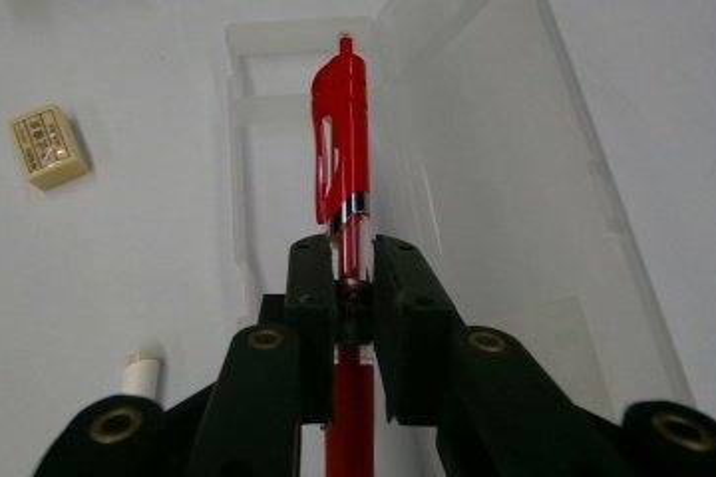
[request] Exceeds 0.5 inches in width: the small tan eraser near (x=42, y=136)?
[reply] yes
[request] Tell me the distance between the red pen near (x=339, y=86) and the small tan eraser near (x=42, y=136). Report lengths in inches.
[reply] 6.1 inches
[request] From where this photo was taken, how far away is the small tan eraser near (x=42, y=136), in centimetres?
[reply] 19.0 centimetres
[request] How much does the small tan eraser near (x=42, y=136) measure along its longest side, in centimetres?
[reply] 3.4 centimetres
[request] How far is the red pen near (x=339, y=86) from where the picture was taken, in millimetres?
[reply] 98 millimetres
